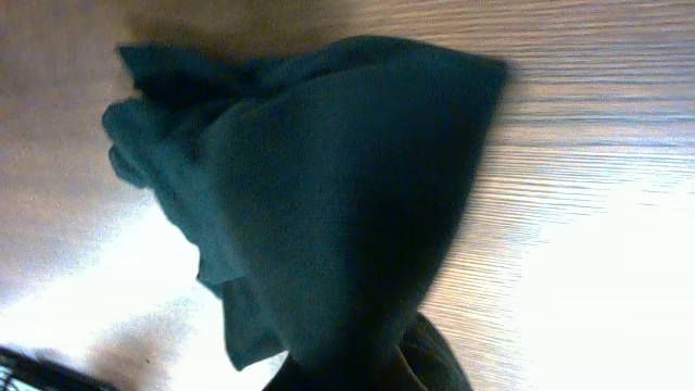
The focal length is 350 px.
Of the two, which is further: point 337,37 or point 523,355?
point 523,355

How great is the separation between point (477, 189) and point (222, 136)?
0.131 meters

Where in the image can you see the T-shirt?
(325, 217)

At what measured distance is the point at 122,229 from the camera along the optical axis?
0.308 meters

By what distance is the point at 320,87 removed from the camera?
0.171 m

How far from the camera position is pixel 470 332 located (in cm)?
21.2

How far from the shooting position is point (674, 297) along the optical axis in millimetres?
164

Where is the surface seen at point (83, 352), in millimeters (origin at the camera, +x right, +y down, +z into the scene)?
(-318, 192, 424)

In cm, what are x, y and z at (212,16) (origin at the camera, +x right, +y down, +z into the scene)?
(-7.7, -10.3, 20.4)

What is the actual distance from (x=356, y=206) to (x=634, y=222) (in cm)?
12.8

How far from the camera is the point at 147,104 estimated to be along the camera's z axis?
0.716ft

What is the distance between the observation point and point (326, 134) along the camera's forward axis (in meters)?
0.165

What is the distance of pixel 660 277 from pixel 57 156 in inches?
17.01

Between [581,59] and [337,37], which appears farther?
[337,37]

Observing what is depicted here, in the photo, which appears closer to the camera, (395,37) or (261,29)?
(395,37)

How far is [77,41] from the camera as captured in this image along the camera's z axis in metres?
0.250

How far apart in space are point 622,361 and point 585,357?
1.6 cm

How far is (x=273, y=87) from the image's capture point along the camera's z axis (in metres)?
0.194
